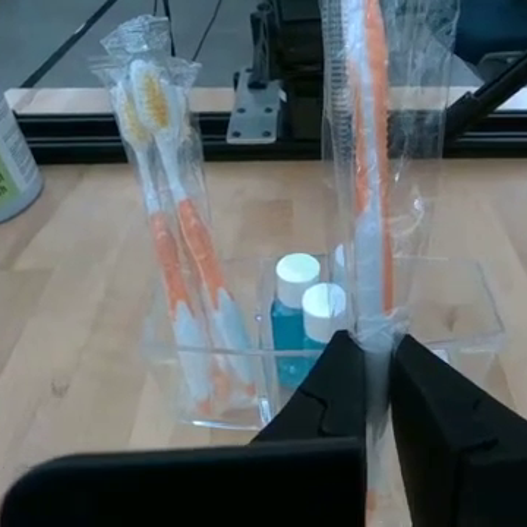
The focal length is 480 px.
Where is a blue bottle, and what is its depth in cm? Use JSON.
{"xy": [297, 265], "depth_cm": 24.3}
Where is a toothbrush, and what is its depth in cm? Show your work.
Location: (201, 368)
Endpoints: (128, 94), (213, 407)
Apparent size = √((213 − 128)² + (407 − 94)²) = 324 px
True size ≈ 17.2 cm
Distance = focal length × true size ÷ apparent size = 480 × 17.2 ÷ 324 = 25.5 cm
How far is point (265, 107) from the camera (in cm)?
52.2
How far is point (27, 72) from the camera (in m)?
2.646
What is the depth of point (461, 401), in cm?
7.2
